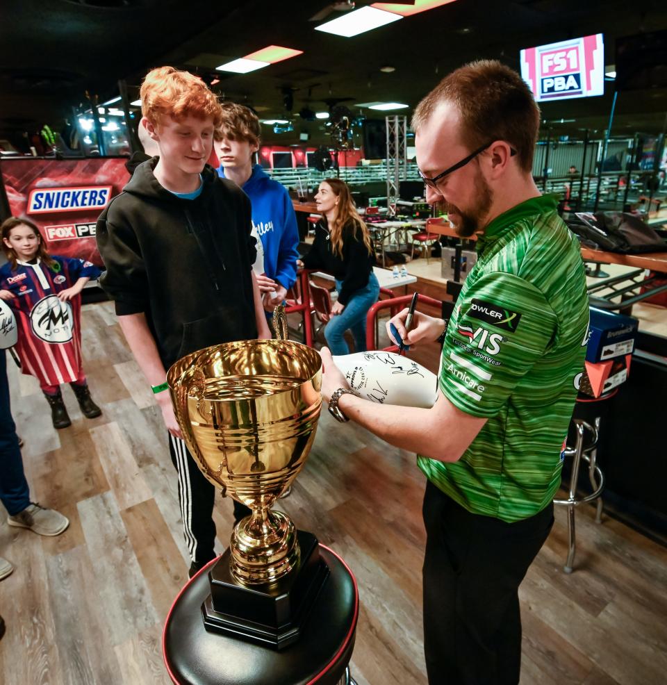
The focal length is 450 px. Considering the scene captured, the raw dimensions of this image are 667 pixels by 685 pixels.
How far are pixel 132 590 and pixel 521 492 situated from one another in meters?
1.73

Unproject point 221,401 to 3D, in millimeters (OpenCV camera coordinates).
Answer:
(-141, 75, 569)

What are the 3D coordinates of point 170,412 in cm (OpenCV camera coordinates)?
(-45, 19, 126)

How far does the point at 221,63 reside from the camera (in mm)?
7449

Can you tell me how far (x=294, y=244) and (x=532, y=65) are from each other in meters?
5.89

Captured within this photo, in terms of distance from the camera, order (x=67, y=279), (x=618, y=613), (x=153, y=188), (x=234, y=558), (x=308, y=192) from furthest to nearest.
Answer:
(x=308, y=192)
(x=67, y=279)
(x=618, y=613)
(x=153, y=188)
(x=234, y=558)

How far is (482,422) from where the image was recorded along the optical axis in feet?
2.60

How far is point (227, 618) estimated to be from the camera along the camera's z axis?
74cm

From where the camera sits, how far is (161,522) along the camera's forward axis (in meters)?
2.27

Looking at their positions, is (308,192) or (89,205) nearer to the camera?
(89,205)

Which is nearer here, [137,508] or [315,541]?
[315,541]

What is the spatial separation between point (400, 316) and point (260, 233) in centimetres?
104

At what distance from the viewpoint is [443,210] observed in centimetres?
95

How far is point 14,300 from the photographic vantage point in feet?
9.26

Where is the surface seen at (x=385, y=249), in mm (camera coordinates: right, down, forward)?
(1045, -1861, 9016)

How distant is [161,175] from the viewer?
1.20 metres

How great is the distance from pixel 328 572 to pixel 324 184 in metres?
2.81

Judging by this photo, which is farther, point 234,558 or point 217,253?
point 217,253

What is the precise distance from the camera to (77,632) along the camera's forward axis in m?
1.72

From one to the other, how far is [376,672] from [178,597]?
1048mm

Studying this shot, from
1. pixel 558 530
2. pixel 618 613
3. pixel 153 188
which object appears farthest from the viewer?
pixel 558 530

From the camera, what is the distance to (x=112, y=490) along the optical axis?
254 centimetres

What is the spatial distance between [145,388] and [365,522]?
2398 mm
